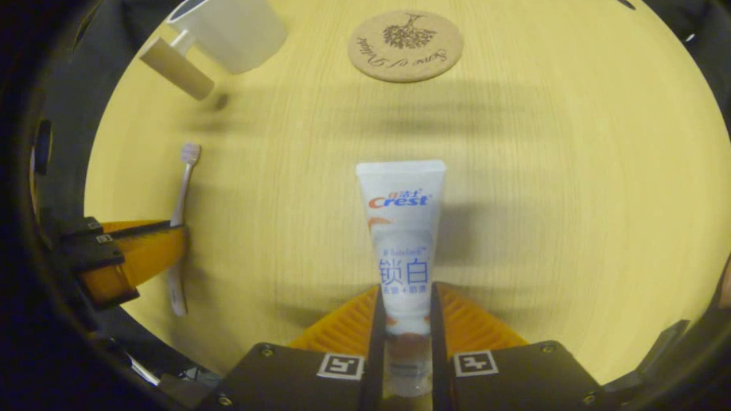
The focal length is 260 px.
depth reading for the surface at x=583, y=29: 12 cm
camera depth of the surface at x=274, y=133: 17 cm
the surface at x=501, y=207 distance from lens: 14 cm
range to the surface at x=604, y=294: 12 cm
